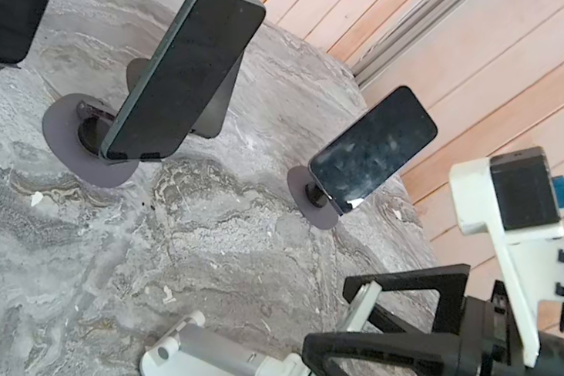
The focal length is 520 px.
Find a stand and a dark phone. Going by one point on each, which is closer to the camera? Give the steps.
Stand: pixel (201, 374), depth ~ 37.6 cm
Dark phone: pixel (391, 133), depth ~ 58.6 cm
Depths: 37.6 < 58.6
Answer: stand
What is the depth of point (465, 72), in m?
0.897
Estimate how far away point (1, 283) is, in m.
0.321
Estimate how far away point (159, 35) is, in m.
0.588
